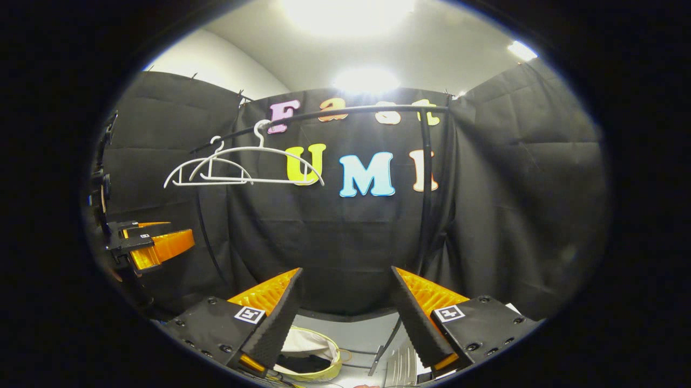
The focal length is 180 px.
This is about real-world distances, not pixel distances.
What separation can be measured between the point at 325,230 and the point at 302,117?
77.4 cm

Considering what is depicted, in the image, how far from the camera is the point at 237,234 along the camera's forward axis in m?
1.027

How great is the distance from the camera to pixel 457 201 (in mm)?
863

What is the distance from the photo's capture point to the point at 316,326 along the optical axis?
3.138 feet

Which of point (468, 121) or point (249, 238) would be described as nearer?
point (468, 121)

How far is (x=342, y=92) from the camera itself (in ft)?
3.591

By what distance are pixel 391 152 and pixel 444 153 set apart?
36.2 cm

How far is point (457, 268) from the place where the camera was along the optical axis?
0.755 m

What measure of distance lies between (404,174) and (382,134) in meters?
0.329

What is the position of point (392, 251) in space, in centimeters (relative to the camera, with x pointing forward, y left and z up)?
(96.5, -26.9, -36.4)

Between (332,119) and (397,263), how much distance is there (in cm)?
114.9

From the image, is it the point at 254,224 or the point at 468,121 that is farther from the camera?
the point at 254,224

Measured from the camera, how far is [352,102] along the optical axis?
1.082 m

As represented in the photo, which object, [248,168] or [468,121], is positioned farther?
[248,168]

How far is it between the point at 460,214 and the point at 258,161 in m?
1.340

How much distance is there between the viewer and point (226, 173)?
1.092 meters

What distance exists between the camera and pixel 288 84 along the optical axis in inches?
87.82

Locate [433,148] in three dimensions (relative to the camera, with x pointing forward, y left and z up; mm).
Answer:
(965, -549, 362)

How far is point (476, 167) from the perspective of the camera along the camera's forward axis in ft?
2.362

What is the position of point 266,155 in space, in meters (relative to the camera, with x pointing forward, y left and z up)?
(1.075, 0.562, 0.339)

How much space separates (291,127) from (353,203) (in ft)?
2.492
